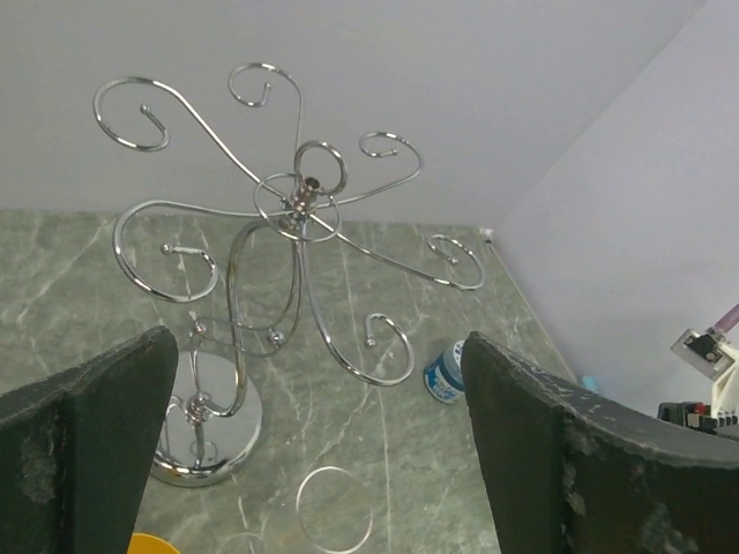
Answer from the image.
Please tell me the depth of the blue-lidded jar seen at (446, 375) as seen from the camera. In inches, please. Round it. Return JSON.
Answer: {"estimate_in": 26}
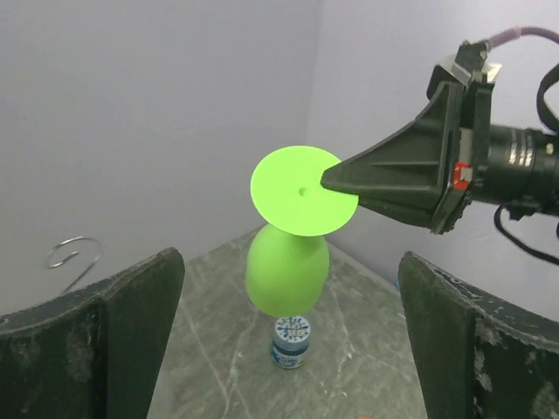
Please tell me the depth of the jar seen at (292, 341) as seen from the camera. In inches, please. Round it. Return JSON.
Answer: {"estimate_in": 24}
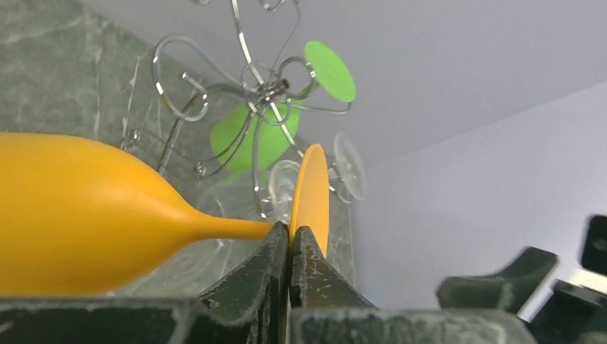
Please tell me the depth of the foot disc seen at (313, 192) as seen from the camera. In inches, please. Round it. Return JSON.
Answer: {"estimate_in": 6}
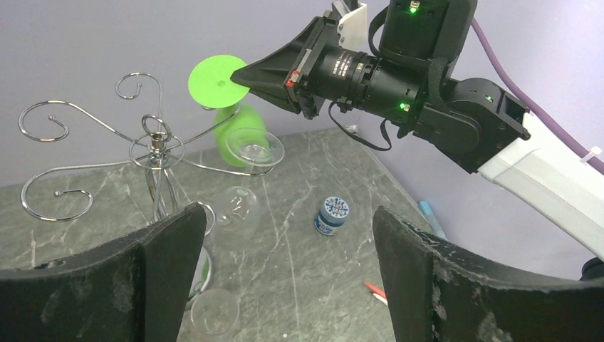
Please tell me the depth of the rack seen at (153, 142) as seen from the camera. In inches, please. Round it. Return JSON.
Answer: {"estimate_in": 13}
